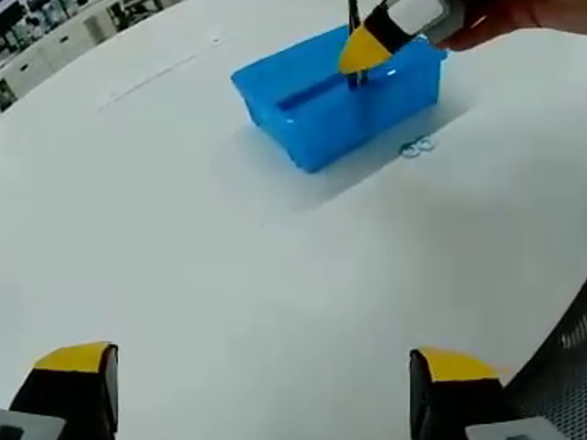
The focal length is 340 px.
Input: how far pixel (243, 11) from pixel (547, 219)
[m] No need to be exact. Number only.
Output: 0.65
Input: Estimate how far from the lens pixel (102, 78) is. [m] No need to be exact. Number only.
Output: 0.55
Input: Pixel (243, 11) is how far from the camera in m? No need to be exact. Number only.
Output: 0.59
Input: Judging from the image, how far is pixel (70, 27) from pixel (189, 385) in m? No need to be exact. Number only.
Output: 2.59
